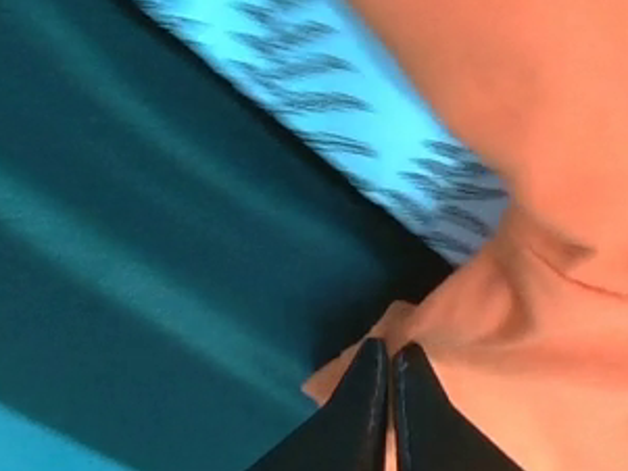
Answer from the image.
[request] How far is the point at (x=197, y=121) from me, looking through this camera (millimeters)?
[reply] About 140 millimetres from the camera.
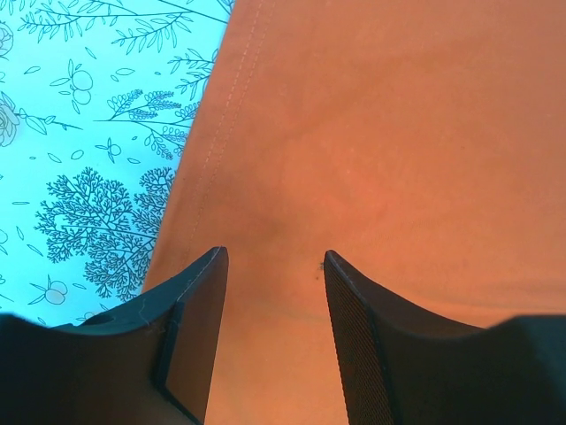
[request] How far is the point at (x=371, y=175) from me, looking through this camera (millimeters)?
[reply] About 190 millimetres from the camera.
